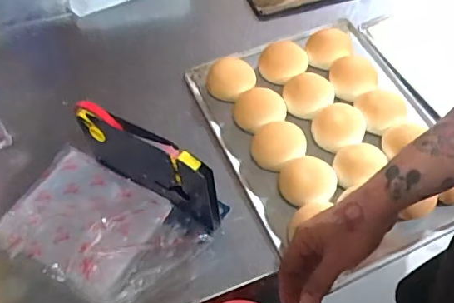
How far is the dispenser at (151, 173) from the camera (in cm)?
67.9
